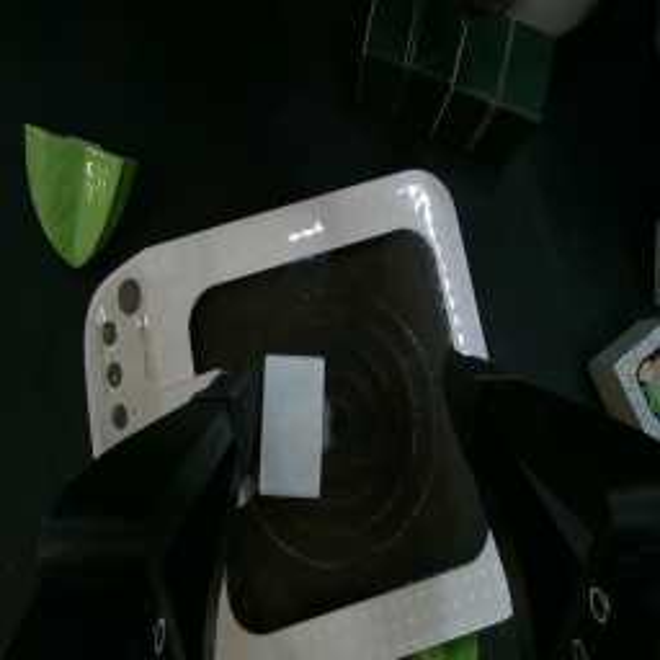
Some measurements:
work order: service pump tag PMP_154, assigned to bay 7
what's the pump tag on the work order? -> PMP_154
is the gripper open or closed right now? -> it's open
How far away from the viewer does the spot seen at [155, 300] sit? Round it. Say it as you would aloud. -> Seven inches.
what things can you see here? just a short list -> toy stove, pale block, green wedge, dark green box with lines, hexagonal piece
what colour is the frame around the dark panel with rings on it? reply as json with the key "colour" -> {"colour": "white"}
